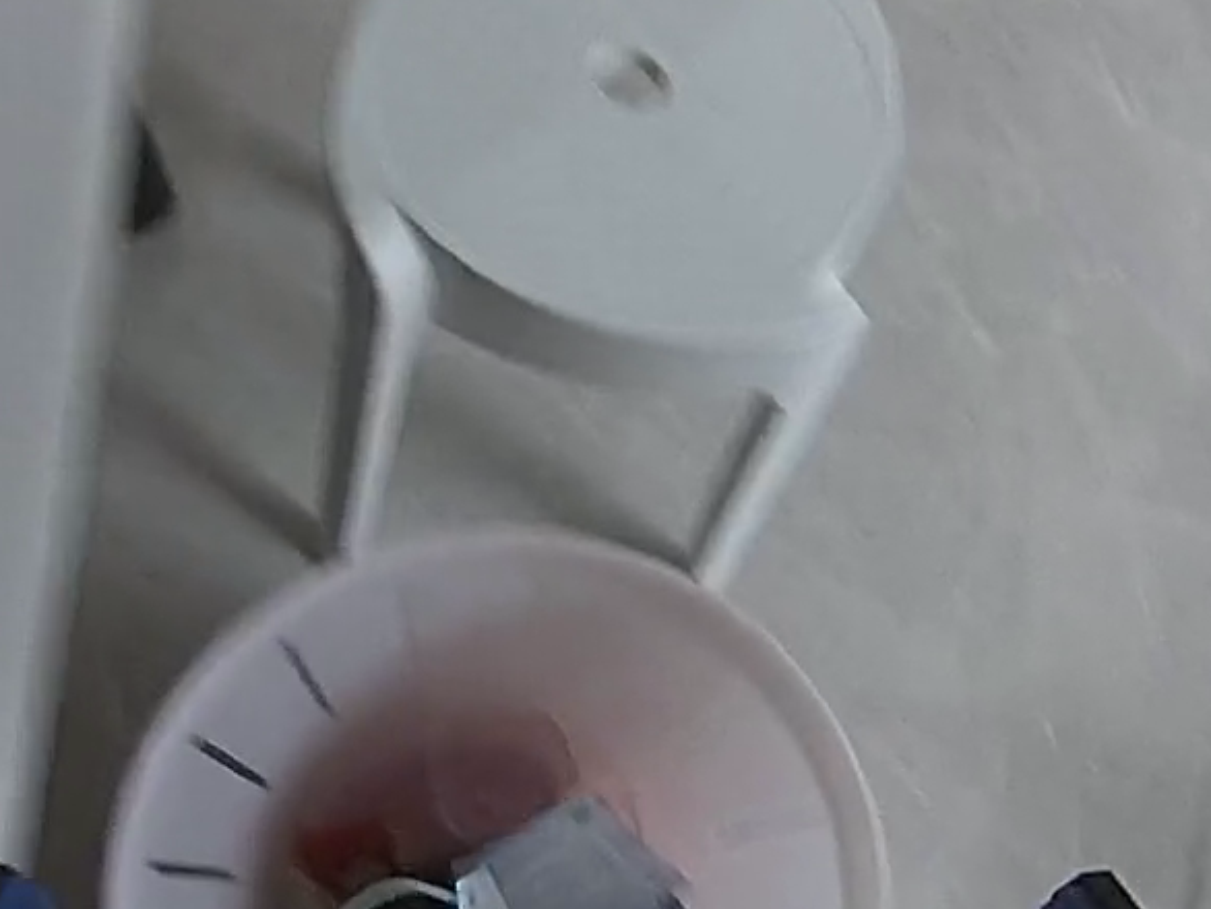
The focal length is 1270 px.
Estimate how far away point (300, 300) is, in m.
0.995
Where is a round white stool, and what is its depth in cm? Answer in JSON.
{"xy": [616, 129], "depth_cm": 57.4}
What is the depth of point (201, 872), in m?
0.454
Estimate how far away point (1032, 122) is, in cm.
112.9
